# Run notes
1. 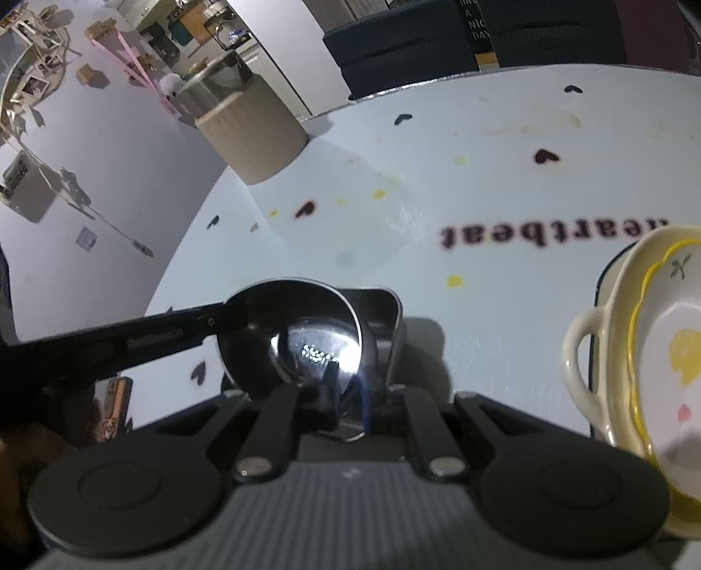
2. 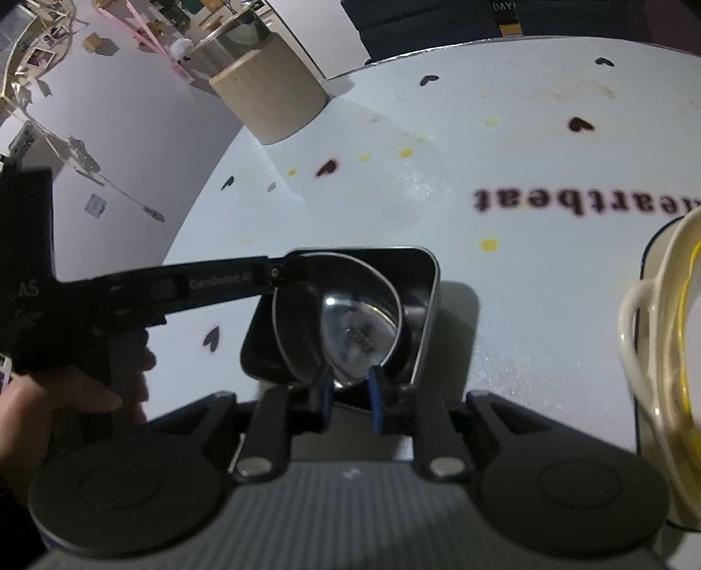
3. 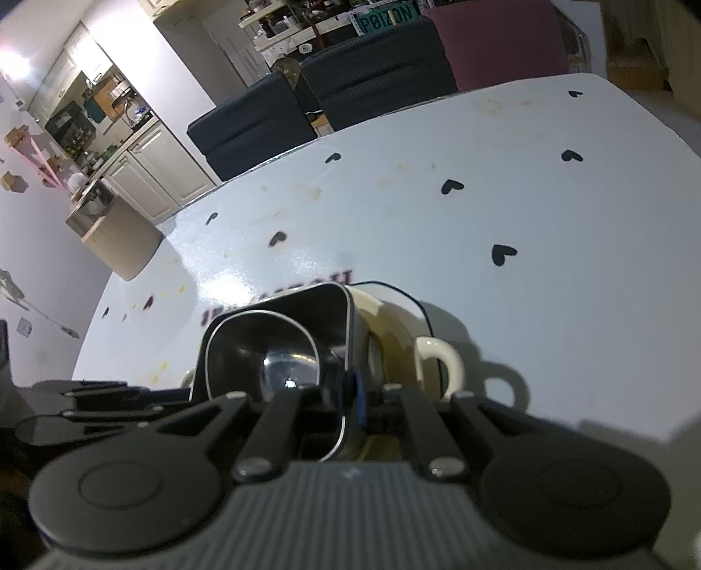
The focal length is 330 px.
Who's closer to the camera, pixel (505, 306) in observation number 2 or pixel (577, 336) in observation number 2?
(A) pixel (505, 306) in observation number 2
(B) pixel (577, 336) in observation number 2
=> B
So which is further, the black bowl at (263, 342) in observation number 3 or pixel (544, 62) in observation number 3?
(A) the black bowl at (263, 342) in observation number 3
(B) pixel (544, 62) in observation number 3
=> B
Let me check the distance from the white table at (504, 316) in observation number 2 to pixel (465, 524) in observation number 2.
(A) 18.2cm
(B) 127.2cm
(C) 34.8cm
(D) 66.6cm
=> A
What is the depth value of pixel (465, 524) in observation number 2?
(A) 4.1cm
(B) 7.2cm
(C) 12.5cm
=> A
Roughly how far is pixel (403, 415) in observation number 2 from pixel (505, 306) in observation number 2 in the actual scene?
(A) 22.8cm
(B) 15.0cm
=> B
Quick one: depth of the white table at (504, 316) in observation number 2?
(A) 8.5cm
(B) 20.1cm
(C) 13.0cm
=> B
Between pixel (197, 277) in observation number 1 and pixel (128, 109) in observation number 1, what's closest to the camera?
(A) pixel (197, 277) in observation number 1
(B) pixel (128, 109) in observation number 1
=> A
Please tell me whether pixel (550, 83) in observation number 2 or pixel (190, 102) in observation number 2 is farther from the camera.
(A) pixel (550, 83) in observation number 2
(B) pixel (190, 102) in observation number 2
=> B
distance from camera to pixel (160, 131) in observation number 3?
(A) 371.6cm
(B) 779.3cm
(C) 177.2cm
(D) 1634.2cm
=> C
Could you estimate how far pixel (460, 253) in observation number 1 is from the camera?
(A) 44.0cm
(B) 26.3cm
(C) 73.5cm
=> B
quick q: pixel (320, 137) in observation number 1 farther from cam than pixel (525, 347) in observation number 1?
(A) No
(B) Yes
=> B
